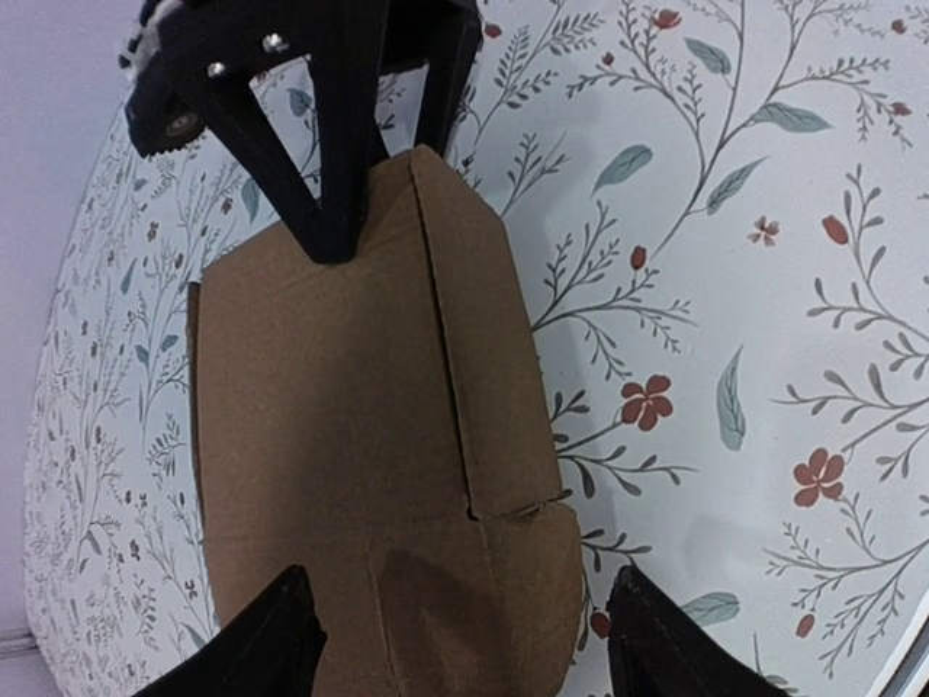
Question: What lateral offset do the fingertips have to make up to be aligned with the box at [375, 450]? Roughly is fine.
Answer: Left 0.02 m.

Question: Seen from my wrist camera, is the box above or below my line, and how far? Roughly is fine.
Answer: Up 0.01 m.

Question: how far away is the flowered table cover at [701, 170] from the camera in this shot
Roughly is fine.
Answer: About 0.15 m.

Question: you need to point at the flowered table cover - up or down in your camera picture?
Answer: Up.

